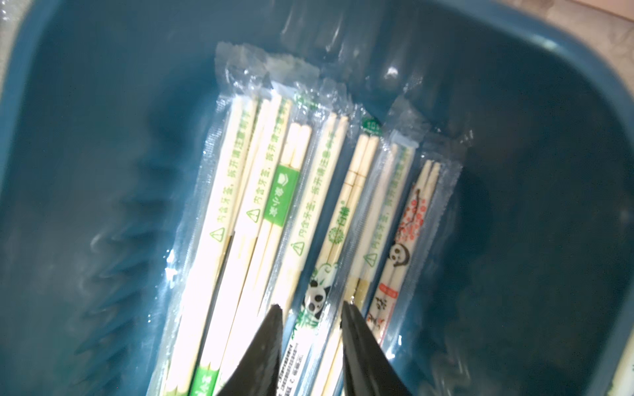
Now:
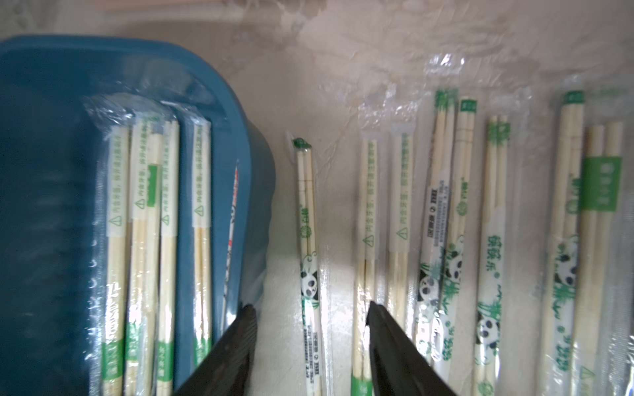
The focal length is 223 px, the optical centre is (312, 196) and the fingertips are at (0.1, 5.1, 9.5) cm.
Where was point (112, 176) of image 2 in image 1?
[225, 170]
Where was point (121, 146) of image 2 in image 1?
[247, 128]
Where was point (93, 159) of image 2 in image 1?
[190, 135]
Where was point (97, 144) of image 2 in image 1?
[203, 115]
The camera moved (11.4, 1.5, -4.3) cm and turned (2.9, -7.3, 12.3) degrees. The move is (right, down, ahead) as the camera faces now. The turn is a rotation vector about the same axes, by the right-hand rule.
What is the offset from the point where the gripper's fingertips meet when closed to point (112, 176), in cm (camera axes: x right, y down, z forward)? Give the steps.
In image 1: (225, 170)
Lens distortion: small
Corrected for the turn = (225, 170) rotated by (-2.9, 7.3, -12.3) degrees = (254, 197)
Parallax in x = 254 - 112 = 142 px
Pixels from centre = 254 - 312 = -58 px
Depth = (focal length × move right - pixels from centre × move ahead) / parallax = (223 × 11.4 - (-58) × (-4.3)) / 142 = (2542.2 - 249.4) / 142 = 2292.8 / 142 = 16.1 cm
Right of the camera ≈ -14.5 cm
Down from the camera ≈ -1.3 cm
Offset = (right, down, depth) - fingertips = (-14.5, -1.3, 16.1) - (0.1, 5.1, 9.5) = (-14.6, -6.4, 6.6) cm
Between the fingers? no
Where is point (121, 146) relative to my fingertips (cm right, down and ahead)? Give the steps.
In image 1: (247, 128)
Lens distortion: small
Corrected for the turn = (247, 128) rotated by (-2.9, 7.3, -12.3) degrees = (266, 154)
Parallax in x = 266 - 121 = 145 px
Pixels from centre = 266 - 312 = -46 px
Depth = (focal length × move right - pixels from centre × move ahead) / parallax = (223 × 11.4 - (-46) × (-4.3)) / 145 = (2542.2 - 197.8) / 145 = 2344.4 / 145 = 16.2 cm
Right of the camera ≈ -13.9 cm
Down from the camera ≈ -3.4 cm
Offset = (right, down, depth) - fingertips = (-13.9, -3.4, 16.2) - (0.1, 5.1, 9.5) = (-14.0, -8.5, 6.7) cm
Between the fingers? no
